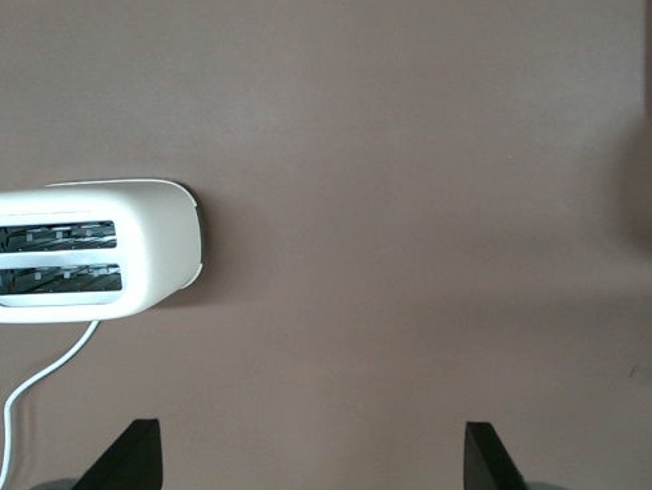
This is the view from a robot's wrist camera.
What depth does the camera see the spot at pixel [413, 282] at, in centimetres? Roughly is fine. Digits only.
64

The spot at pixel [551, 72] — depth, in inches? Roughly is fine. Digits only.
23

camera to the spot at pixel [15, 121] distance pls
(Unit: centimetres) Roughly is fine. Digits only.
65

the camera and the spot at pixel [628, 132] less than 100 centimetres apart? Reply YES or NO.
YES.

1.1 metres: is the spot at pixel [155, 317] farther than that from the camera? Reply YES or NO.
NO.

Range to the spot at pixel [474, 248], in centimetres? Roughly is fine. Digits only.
63

